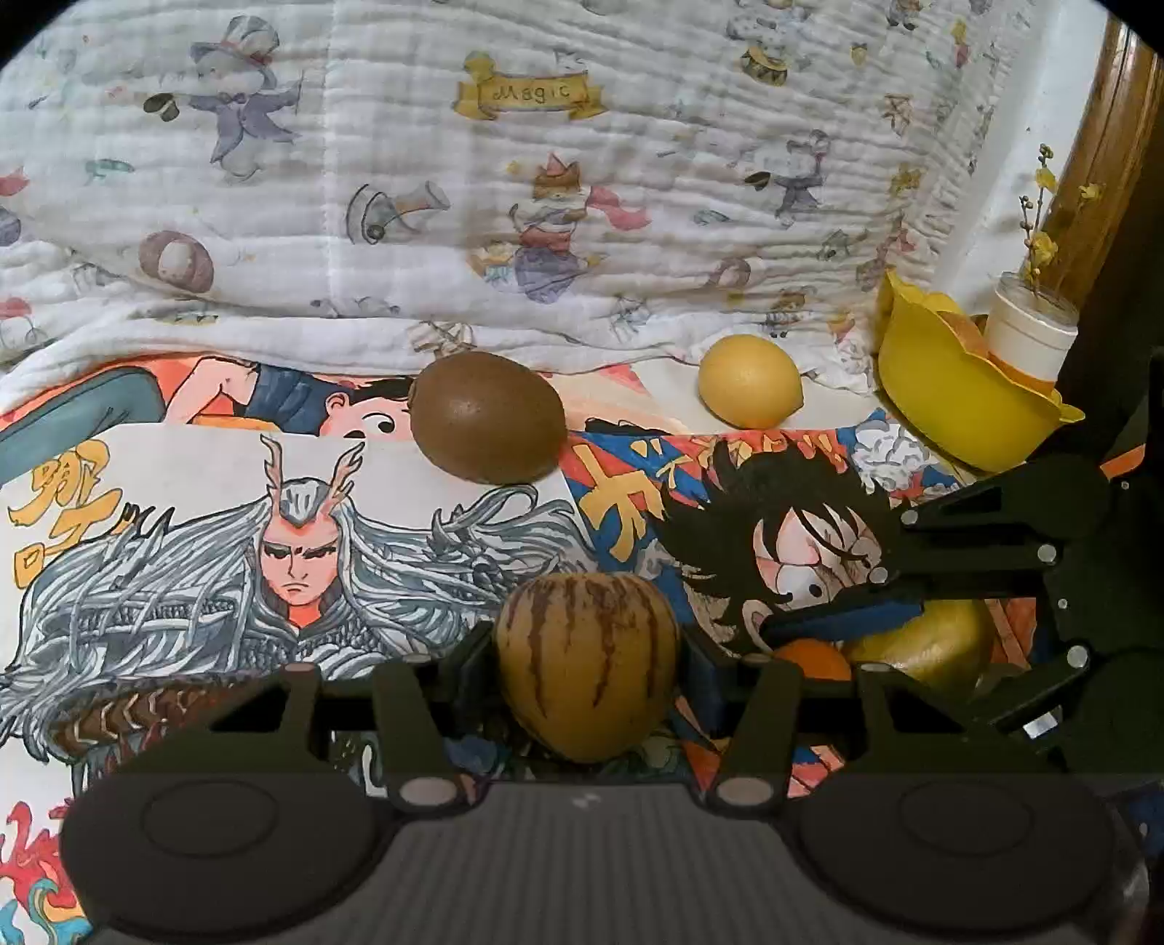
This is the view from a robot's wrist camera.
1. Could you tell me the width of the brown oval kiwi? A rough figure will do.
I'd put it at 7 centimetres.
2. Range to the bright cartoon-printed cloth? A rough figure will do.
It's 17 centimetres away.
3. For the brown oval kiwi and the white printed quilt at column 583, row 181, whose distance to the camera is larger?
The white printed quilt, by depth.
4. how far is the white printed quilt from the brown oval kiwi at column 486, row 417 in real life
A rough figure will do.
Roughly 14 centimetres in a straight line.
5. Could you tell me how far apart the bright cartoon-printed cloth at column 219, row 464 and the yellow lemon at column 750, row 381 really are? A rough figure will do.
Somewhere around 27 centimetres.
